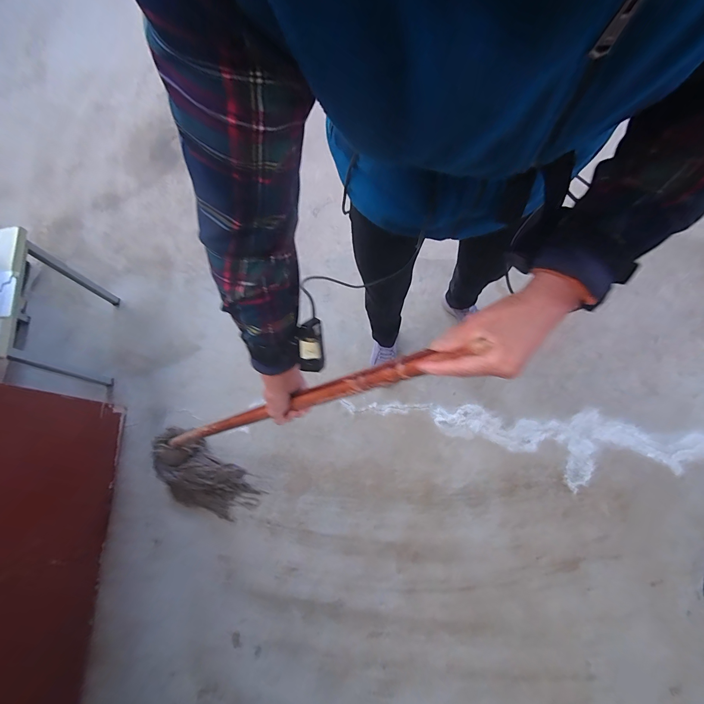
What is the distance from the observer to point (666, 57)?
171 millimetres

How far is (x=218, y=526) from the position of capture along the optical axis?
1.018m

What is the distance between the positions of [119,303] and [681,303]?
216.5 centimetres

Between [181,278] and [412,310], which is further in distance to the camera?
[181,278]

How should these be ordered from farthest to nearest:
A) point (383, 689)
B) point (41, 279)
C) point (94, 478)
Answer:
point (41, 279), point (94, 478), point (383, 689)

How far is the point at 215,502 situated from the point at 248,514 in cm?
11.2

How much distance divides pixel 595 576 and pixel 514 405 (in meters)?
0.520

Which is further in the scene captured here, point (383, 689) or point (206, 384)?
point (206, 384)

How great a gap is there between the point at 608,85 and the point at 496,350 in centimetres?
19.0

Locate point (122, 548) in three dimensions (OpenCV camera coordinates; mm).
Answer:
(-715, 612, 1005)

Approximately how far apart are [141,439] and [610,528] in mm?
1523

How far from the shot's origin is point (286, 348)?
431 millimetres

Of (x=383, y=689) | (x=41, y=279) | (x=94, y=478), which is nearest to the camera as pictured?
(x=383, y=689)

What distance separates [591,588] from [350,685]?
2.414ft

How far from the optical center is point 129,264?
138.1 cm

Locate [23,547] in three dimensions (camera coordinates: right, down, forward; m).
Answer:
(-0.790, 0.470, 0.775)

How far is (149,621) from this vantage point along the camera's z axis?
938mm

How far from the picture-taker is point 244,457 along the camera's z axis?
1.083m

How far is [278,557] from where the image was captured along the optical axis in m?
0.989

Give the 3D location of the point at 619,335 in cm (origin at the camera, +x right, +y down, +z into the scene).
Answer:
(96.9, -5.9, 116.8)

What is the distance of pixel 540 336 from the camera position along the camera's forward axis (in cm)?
30.2

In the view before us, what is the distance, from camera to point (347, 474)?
1055 mm
